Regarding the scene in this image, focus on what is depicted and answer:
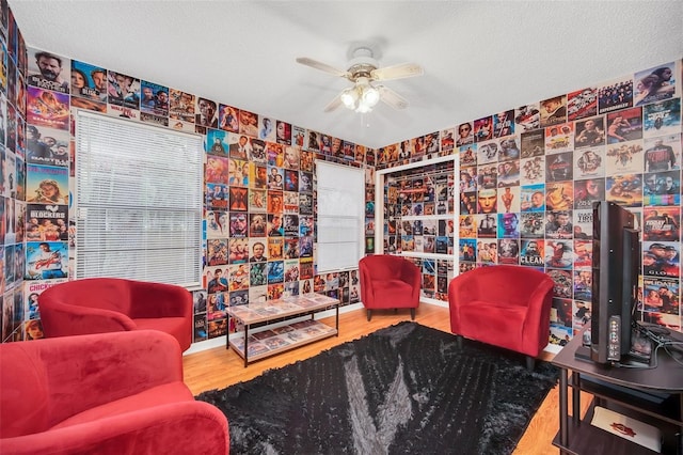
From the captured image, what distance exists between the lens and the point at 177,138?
3.01m

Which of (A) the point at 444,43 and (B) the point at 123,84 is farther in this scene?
(B) the point at 123,84

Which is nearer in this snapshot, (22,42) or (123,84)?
(22,42)

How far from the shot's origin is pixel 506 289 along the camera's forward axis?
10.1 ft

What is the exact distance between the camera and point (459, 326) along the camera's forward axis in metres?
2.94

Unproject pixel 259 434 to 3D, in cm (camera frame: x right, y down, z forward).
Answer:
(-53, 133, 178)

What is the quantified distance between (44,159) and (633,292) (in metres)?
4.36

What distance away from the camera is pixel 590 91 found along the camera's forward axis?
2.82 metres

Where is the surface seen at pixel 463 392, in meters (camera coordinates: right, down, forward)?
(0.98, 1.32, 2.21)

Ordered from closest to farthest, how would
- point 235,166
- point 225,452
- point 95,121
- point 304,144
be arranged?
point 225,452 < point 95,121 < point 235,166 < point 304,144

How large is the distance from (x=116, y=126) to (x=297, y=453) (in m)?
3.19

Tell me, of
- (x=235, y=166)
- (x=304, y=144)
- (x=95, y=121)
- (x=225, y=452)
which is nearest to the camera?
(x=225, y=452)

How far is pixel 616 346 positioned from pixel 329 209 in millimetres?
3437

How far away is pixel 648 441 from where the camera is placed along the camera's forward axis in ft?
5.21

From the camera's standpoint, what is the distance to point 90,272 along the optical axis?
2543 millimetres

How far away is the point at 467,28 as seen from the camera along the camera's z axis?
6.52 feet

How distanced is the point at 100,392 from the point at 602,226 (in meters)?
2.66

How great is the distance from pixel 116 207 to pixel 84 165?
44cm

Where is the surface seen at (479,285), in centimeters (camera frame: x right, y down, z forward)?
(160, 68, 319)

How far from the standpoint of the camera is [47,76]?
92.4 inches

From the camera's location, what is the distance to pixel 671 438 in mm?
1531

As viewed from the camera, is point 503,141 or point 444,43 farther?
point 503,141

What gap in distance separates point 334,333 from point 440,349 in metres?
1.20
